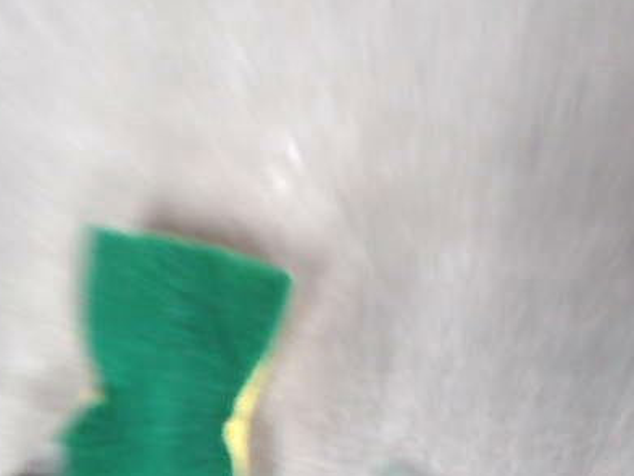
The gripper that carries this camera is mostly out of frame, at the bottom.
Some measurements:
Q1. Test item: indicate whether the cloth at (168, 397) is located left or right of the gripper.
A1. Left, no doubt.

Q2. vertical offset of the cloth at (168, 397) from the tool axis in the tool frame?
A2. Move the gripper 2.6 centimetres down.

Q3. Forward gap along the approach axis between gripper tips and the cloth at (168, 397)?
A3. 8.2 centimetres forward.

